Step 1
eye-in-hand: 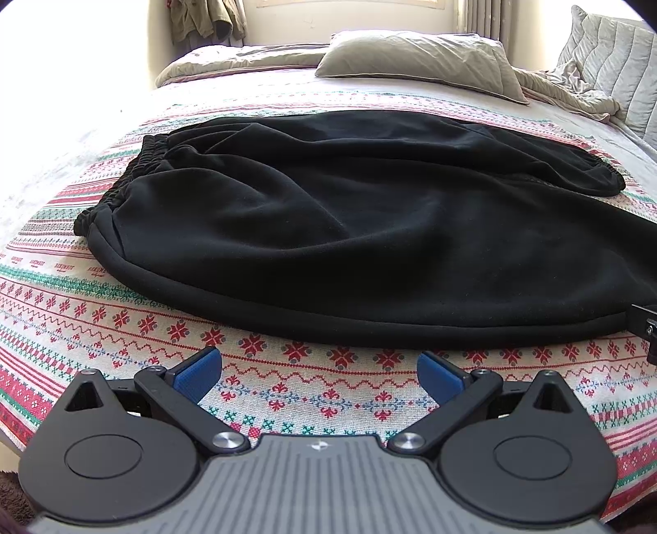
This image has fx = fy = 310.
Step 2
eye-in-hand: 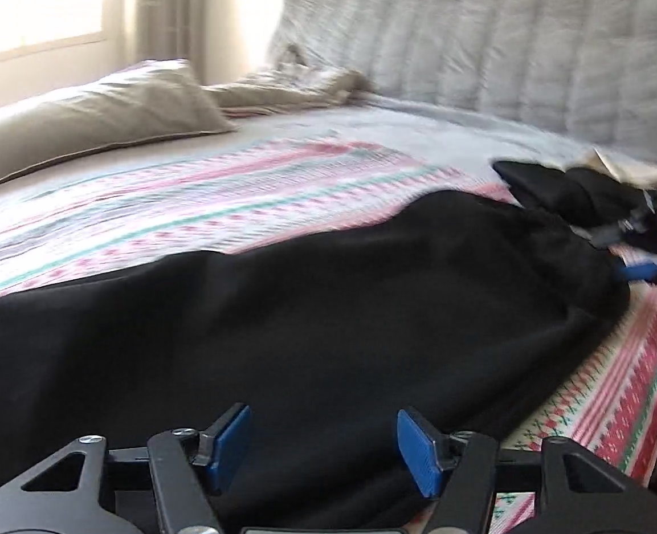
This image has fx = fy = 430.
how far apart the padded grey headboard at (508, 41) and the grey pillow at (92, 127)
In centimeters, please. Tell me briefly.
About 101.6 centimetres apart.
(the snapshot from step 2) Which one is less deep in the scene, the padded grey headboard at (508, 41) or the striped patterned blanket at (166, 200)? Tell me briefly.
That would be the striped patterned blanket.
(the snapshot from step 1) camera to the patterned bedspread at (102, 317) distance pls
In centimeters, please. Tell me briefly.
That's 20.2 centimetres.
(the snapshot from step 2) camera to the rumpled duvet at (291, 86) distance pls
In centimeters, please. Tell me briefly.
Estimated at 126.1 centimetres.
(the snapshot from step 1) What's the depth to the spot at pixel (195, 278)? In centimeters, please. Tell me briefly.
It's about 20.3 centimetres away.
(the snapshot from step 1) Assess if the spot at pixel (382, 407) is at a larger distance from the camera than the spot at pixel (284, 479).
Yes
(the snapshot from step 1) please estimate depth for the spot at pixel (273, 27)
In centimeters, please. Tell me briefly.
The camera is 180.4 centimetres from the spot at pixel (273, 27).
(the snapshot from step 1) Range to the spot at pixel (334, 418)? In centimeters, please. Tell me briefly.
Roughly 15.3 centimetres from the viewpoint.
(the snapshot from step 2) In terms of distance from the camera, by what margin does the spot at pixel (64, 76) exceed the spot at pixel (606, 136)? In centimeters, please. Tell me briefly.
by 102.3 centimetres
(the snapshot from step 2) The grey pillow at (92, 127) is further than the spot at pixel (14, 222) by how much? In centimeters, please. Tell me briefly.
By about 29.2 centimetres.
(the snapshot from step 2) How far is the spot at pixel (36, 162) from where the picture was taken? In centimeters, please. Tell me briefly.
It's roughly 66.7 centimetres from the lens.
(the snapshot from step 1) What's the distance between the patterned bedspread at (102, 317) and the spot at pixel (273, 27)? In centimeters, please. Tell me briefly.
Roughly 263.6 centimetres in a straight line.
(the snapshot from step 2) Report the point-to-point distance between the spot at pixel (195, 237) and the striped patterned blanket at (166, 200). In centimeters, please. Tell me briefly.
Just about 12.8 centimetres.
